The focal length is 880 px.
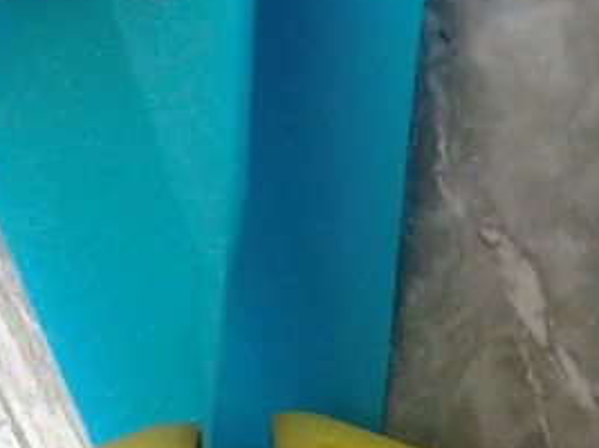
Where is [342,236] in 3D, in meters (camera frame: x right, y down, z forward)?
(0.004, 0.001, 0.085)

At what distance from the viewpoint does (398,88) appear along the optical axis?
0.262ft

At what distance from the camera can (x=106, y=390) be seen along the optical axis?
0.120 metres

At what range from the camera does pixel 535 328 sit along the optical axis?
0.080 meters

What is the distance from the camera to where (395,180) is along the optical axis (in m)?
0.082

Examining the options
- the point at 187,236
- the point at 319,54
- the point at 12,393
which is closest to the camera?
the point at 319,54

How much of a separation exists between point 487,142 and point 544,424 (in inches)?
0.99

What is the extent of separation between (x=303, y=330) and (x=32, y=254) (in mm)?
56

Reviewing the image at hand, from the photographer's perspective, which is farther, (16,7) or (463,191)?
(16,7)

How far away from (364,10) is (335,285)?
0.027 m

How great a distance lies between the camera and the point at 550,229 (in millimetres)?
77

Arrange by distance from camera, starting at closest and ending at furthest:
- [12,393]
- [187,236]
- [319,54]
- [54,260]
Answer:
[319,54] < [187,236] < [54,260] < [12,393]

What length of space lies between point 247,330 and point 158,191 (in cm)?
2.5

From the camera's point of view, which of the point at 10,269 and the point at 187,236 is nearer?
the point at 187,236

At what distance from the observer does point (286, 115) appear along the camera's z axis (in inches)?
3.23

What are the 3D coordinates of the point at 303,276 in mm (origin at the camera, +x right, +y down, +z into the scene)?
(0, 5, 87)

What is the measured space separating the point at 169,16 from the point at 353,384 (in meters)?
0.043

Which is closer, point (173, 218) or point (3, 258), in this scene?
point (173, 218)

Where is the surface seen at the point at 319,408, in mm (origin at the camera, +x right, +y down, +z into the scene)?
(2, 18, 91)

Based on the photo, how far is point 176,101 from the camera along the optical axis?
0.096 m

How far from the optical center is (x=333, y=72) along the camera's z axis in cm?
8.0

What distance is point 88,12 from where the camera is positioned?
106mm
